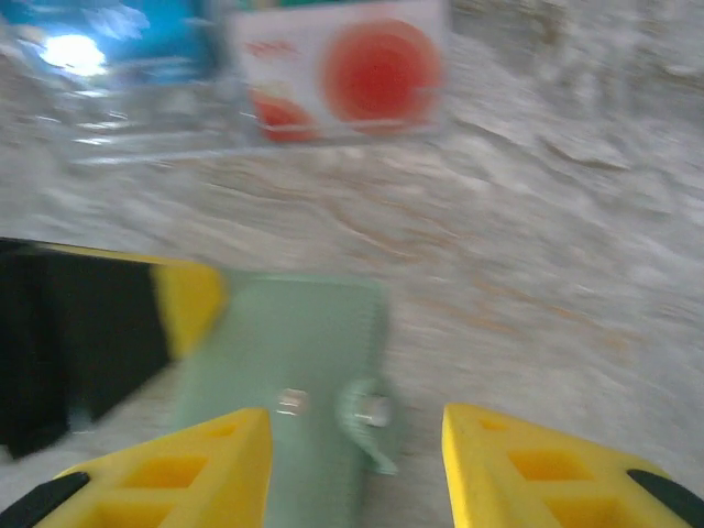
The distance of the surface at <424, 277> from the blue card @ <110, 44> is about 17.5 cm.
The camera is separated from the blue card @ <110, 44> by 19.2 cm.
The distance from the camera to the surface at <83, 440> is 17.8 cm.
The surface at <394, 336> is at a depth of 17.7 cm.
